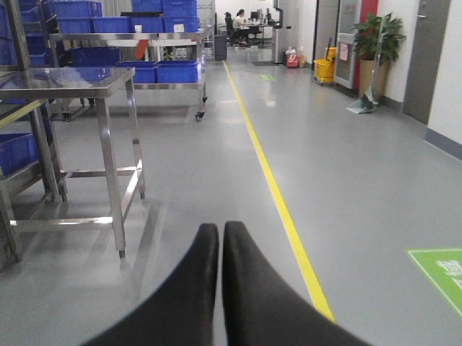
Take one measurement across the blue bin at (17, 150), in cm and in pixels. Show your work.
Physical size ≈ 19.6 cm
Endpoints: (17, 133), (19, 169)
Size in the image = √((19 - 17)² + (169 - 133)²) = 36 px
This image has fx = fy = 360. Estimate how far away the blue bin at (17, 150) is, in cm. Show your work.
Depth = focal length × physical size / size in the image = 360 × 19.6 / 36 = 196.0 cm
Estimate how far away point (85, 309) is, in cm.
132.9
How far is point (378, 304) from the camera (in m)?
1.34
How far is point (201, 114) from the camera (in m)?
3.72
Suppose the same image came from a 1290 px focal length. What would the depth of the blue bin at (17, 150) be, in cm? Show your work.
Depth = focal length × physical size / size in the image = 1290 × 19.6 / 36 = 702.3 cm
